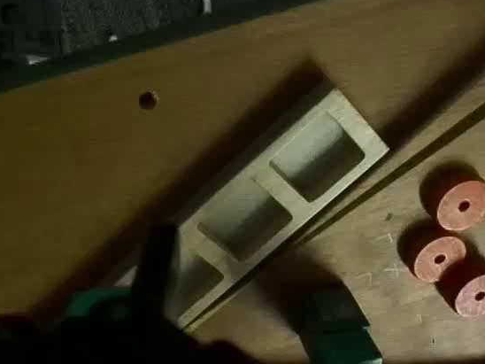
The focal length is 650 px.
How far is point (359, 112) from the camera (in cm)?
34.3
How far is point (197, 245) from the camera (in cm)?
34.7
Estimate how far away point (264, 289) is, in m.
0.389
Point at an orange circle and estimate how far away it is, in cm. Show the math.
Pixel: (441, 252)
Opposite edges: (414, 274), (458, 237)
Size in pixels = sqrt((458 - 414)^2 + (274 - 237)^2) = 57 px
Physical size ≈ 3.5 cm
Distance = focal length * physical size / size in pixels = 650 * 3.5 / 57 = 39.9 cm
